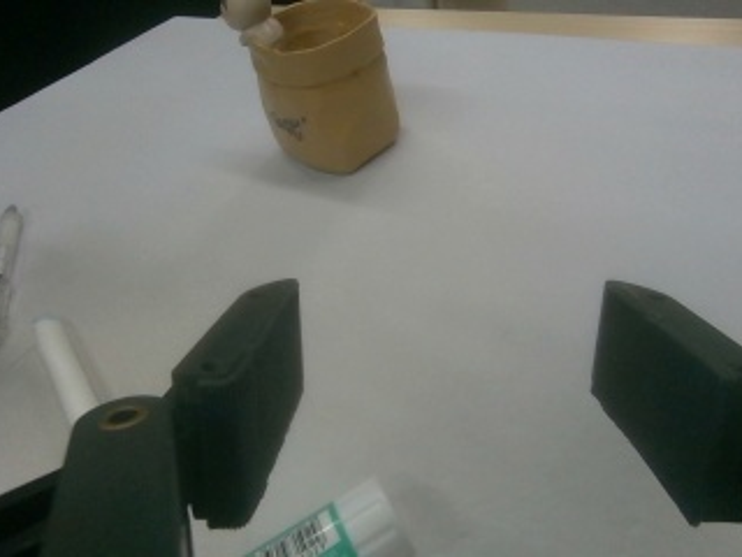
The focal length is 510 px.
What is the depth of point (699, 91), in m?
0.30
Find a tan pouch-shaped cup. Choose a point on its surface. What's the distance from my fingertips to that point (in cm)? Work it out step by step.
Where the fingertips would meet: pixel (442, 308), depth ≈ 11.2 cm
Tan pouch-shaped cup: pixel (323, 73), depth ≈ 26.1 cm
Forward = object depth - fingertip depth = 26.1 - 11.2 = 14.9 cm
Right of the fingertips ≈ -5.0 cm
Down from the fingertips ≈ -11.3 cm
Straight-line distance = sqrt(forward^2 + right^2 + down^2) = sqrt(14.9^2 + (-5.0)^2 + (-11.3)^2) = 19.4 cm
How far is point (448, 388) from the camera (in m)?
0.19
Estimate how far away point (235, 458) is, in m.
0.07
